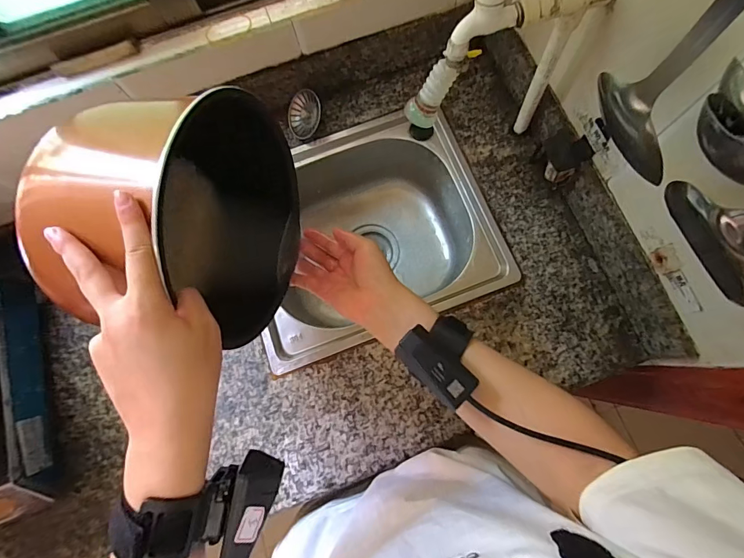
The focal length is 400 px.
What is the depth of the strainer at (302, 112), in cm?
65.3
